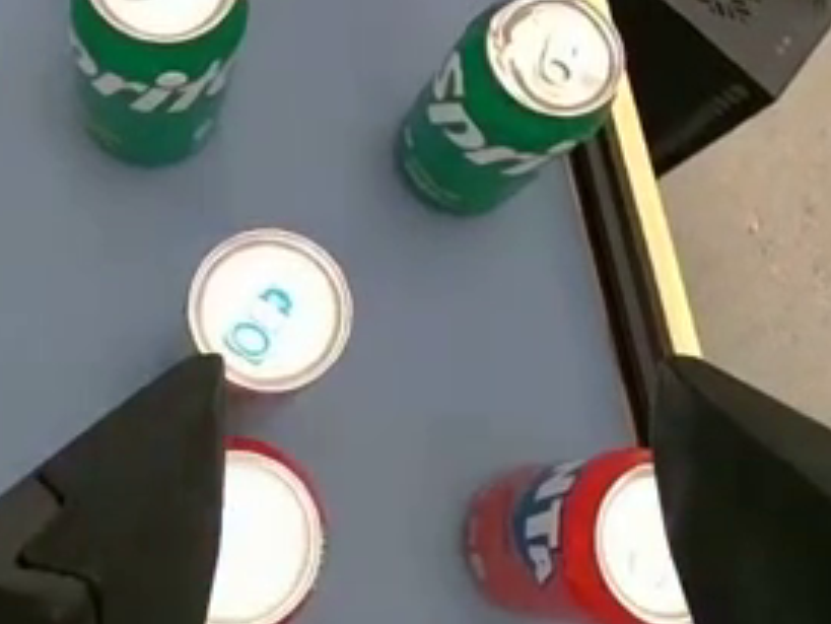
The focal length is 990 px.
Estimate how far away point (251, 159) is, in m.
0.461
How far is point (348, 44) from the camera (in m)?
0.491
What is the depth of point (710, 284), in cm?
144.8
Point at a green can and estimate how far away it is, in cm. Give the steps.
Position in the image: (515, 95)
Edge pixels: (455, 49), (561, 154)
Span in pixels = sqrt((561 - 455)**2 + (154 - 49)**2) = 149 px
Actual span ~ 5.8 cm
Distance from the camera = focal length * actual span / span in pixels = 990 * 5.8 / 149 = 38.5 cm
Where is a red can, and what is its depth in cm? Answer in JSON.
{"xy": [570, 561], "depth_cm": 32.8}
